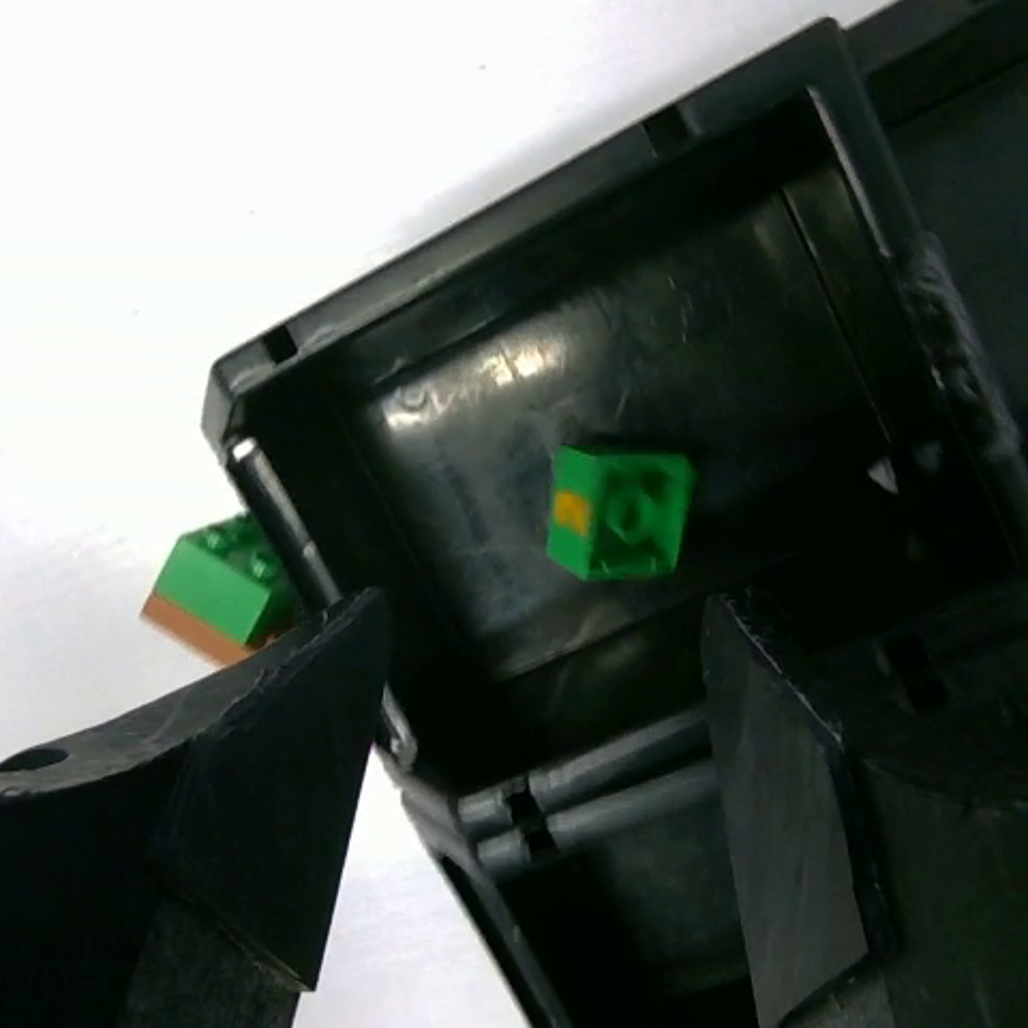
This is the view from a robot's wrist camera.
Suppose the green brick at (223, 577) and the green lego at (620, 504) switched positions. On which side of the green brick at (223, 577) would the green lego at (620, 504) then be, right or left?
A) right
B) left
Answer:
B
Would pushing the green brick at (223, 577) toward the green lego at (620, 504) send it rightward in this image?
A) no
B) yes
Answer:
B
